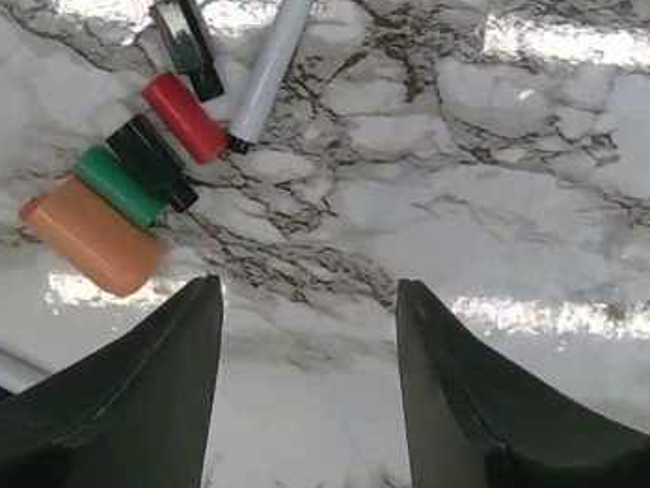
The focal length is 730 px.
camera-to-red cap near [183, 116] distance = 22.9 centimeters
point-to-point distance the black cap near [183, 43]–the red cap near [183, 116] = 2.3 centimeters
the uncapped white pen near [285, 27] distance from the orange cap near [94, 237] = 8.9 centimeters
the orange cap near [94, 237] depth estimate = 23.0 centimeters
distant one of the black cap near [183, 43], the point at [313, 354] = The point at [313, 354]
